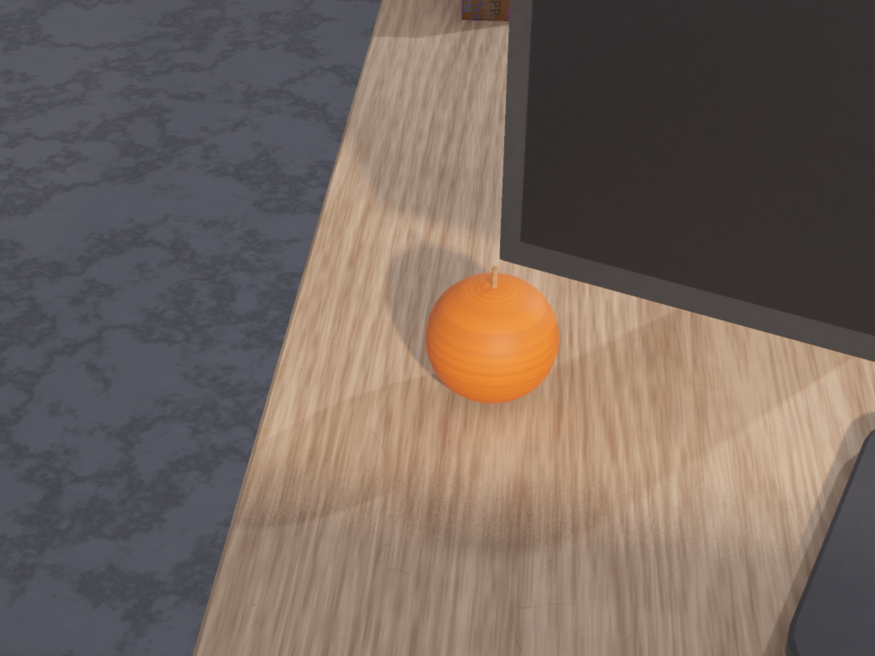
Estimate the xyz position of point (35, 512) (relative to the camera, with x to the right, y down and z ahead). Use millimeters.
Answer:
(-469, 215, 1713)

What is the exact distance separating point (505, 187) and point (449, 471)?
0.130m

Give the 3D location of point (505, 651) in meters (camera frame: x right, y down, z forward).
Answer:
(0.025, 0.119, 0.541)

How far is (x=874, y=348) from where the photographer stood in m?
0.530

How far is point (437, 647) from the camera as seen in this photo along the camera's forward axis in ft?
1.781

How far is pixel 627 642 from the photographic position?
1.790 feet

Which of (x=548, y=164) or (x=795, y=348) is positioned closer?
(x=548, y=164)

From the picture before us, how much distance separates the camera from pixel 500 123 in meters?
0.882

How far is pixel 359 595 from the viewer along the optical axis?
1.849 ft

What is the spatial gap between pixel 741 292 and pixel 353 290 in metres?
0.246

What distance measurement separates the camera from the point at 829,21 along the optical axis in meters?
0.473

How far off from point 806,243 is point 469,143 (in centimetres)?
36.7

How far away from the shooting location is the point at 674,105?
51.4 cm

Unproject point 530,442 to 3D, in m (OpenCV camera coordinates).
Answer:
(0.040, 0.050, 0.640)

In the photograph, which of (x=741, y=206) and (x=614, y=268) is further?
(x=614, y=268)

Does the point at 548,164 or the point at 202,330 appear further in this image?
the point at 202,330

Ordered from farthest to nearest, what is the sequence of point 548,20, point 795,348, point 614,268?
point 795,348
point 614,268
point 548,20

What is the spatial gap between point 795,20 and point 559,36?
0.279ft

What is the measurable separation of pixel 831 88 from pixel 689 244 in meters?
0.084

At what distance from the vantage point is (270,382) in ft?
6.298

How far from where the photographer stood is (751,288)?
0.539 m

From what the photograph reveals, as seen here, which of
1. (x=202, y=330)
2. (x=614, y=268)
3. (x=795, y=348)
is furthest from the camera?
(x=202, y=330)

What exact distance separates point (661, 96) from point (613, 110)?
2.0 cm
